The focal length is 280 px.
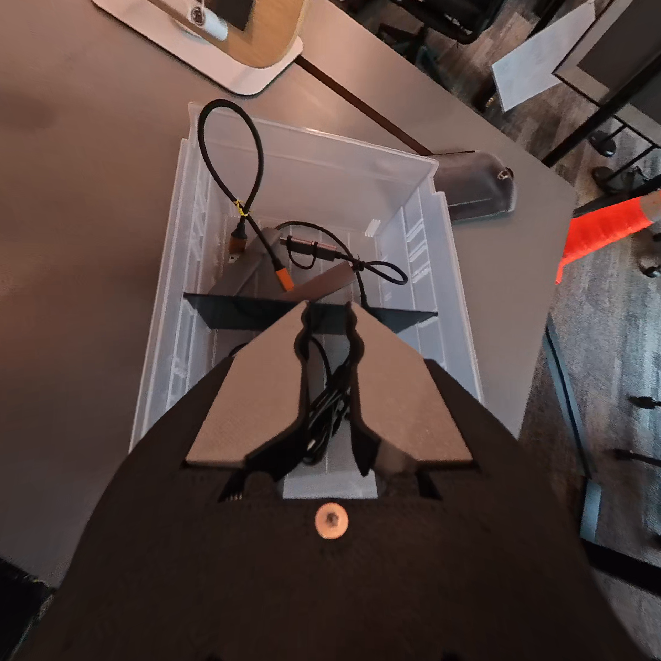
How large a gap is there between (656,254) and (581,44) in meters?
2.331

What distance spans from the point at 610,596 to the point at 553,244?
5.101 feet

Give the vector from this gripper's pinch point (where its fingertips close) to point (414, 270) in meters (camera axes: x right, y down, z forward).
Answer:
(0.083, -0.044, 0.119)

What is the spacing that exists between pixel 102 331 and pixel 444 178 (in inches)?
17.48

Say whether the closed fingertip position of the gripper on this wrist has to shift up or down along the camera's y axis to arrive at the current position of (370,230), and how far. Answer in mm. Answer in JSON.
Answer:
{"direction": "up", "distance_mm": 105}

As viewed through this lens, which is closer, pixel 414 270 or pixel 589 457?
pixel 414 270

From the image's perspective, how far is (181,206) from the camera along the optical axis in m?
0.182

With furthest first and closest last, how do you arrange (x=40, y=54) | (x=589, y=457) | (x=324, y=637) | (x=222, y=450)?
(x=589, y=457)
(x=40, y=54)
(x=222, y=450)
(x=324, y=637)

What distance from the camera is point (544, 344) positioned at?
140.9 cm

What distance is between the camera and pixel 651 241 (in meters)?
1.946

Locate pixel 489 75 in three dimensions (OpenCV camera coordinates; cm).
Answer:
(114.0, -183.4, 199.5)

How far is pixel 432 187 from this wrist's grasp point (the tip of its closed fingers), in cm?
18.7

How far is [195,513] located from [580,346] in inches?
76.70

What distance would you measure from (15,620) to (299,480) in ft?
0.795

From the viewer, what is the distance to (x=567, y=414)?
1.309 m

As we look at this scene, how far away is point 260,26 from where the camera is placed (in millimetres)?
256

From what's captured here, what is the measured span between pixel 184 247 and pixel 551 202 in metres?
0.563

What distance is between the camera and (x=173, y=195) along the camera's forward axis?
17.9cm

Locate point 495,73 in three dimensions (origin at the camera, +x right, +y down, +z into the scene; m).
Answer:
(0.992, -1.542, 1.666)

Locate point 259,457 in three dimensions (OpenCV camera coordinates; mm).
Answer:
(-17, 29, 64)

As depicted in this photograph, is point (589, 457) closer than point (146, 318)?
No

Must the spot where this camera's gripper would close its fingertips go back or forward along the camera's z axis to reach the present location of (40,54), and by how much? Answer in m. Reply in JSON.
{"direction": "forward", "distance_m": 0.142}

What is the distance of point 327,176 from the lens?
10.41 inches

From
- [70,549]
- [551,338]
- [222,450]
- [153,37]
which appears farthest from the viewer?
[551,338]

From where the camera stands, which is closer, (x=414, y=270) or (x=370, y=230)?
(x=414, y=270)

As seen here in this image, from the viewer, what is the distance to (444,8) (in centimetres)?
124.9

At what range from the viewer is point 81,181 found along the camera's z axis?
268 mm
